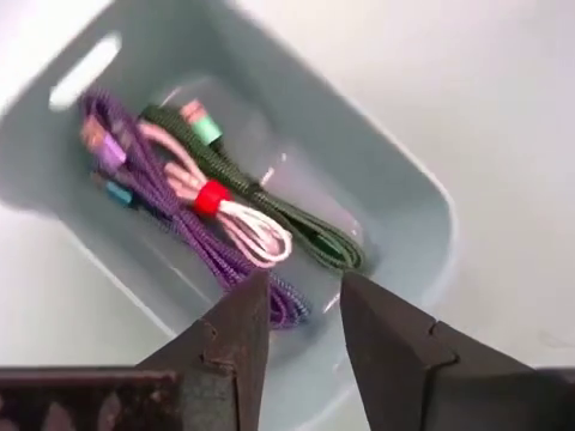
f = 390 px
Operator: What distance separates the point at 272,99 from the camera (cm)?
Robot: 23.5 cm
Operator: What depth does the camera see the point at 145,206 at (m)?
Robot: 0.244 m
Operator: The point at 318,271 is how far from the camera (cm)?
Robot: 25.0 cm
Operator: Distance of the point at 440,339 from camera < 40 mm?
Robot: No
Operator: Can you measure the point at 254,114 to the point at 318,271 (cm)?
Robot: 11.1 cm
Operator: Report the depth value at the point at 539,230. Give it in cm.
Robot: 26.2 cm
